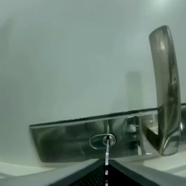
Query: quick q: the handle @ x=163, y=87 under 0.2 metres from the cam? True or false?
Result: True
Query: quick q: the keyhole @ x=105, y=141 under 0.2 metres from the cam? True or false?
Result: True
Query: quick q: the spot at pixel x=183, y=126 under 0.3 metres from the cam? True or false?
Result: True
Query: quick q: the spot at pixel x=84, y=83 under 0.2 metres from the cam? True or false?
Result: True
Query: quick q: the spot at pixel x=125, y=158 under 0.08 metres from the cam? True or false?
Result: False
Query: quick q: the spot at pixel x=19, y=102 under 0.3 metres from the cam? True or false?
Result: True
